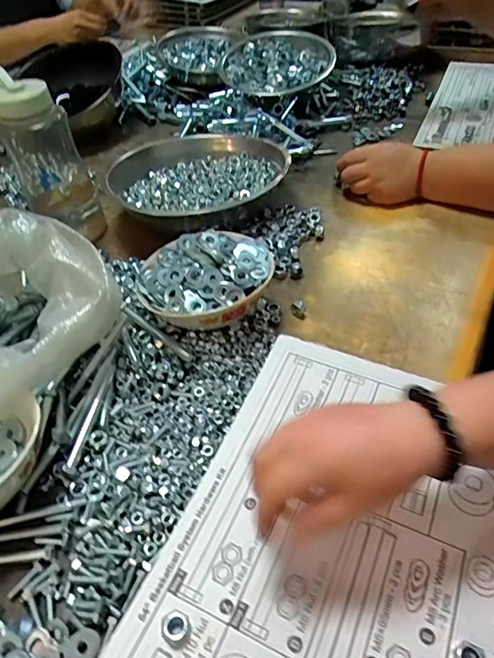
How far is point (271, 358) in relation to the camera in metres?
0.440

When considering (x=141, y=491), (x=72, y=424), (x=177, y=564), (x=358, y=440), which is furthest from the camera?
(x=72, y=424)

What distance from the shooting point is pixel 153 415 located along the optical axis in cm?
44.7

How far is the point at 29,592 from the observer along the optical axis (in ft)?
1.129

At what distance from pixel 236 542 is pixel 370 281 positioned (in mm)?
343

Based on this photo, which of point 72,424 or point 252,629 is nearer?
point 252,629

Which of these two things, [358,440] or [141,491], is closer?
[358,440]

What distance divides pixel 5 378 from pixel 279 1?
148.6 centimetres

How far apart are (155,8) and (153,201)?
3.769 ft

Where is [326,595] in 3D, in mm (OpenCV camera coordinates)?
(52, 174, 308)

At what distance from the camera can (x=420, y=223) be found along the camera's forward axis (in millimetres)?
636

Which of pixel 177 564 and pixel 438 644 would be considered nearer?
pixel 438 644

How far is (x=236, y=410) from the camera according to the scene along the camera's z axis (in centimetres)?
43.4

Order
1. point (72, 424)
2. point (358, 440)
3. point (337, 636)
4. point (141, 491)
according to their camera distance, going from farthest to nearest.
point (72, 424), point (141, 491), point (337, 636), point (358, 440)

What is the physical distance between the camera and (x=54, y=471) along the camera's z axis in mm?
414

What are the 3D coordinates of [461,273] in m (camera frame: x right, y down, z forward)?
(0.251, -0.065, 0.554)

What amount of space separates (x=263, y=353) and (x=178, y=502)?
16.7cm

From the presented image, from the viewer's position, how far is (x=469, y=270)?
0.555m

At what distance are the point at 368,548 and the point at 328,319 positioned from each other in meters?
0.258

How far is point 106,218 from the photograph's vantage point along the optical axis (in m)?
0.709

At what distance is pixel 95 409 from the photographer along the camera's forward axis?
17.39 inches

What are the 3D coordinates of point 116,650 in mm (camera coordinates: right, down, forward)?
(-81, 202, 296)

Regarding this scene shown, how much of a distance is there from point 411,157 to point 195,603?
61.3 cm
